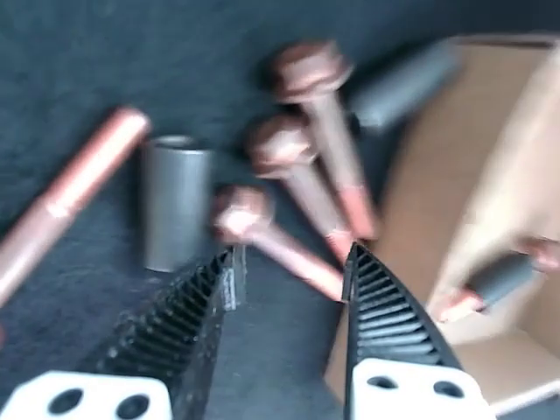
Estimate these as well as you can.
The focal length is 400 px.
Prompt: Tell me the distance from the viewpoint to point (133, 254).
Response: Around 15.8 cm.

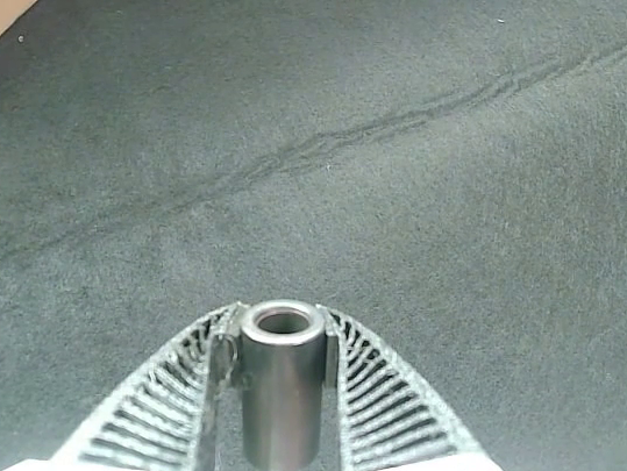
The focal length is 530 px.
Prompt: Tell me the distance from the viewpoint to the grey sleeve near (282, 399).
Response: Around 12.1 cm.

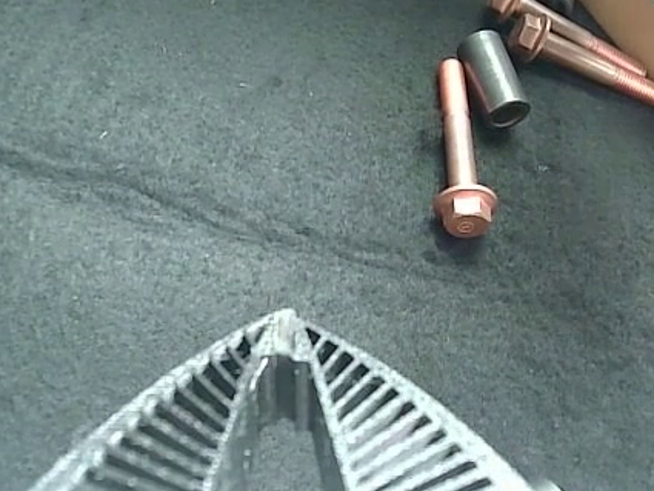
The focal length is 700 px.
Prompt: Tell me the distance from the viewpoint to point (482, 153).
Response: Around 24.8 cm.

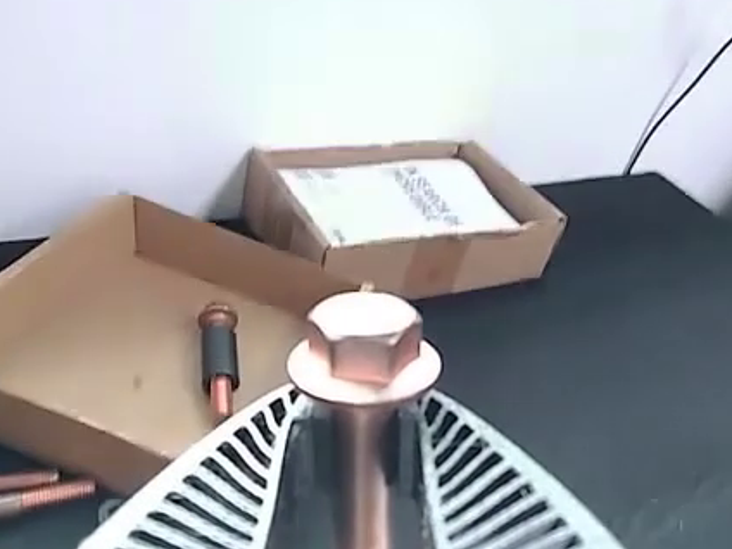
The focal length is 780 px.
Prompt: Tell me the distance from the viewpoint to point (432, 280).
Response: Around 53.3 cm.

